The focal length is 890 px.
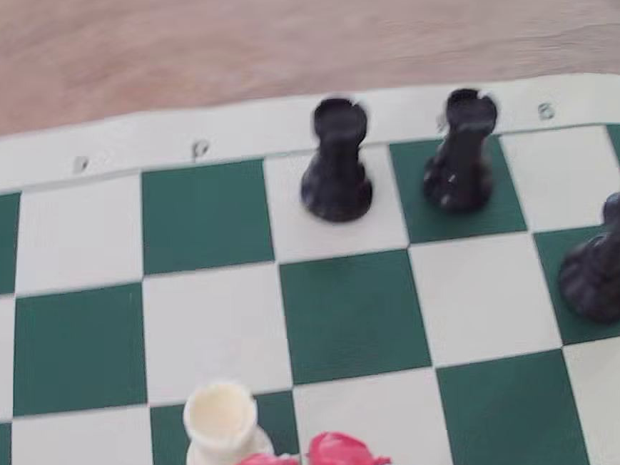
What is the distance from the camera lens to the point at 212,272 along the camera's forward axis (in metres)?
0.245

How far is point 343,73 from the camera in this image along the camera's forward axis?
0.947ft

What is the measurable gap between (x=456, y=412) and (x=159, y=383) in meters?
0.078

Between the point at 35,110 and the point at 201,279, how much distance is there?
90 millimetres

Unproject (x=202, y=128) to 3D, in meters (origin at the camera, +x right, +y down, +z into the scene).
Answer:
(-0.033, -0.033, 0.274)

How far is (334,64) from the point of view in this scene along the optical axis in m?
0.291

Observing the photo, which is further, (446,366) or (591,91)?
(591,91)

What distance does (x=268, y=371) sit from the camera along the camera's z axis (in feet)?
0.748

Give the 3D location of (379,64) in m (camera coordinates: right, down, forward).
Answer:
(0.024, -0.057, 0.291)

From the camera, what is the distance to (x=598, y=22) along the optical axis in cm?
30.8

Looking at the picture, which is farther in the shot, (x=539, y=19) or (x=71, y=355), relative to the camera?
(x=539, y=19)

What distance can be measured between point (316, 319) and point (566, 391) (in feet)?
0.235

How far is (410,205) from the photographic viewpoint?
258 mm

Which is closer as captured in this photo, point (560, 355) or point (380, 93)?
point (560, 355)

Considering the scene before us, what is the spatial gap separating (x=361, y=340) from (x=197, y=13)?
140mm

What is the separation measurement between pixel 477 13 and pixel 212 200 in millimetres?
125

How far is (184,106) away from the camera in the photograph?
28.0 centimetres

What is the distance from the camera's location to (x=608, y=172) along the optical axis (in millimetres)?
267

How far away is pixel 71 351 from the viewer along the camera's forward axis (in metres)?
0.231

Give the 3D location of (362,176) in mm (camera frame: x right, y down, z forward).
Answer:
(15, -16, 247)

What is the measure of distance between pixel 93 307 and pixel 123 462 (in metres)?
0.047
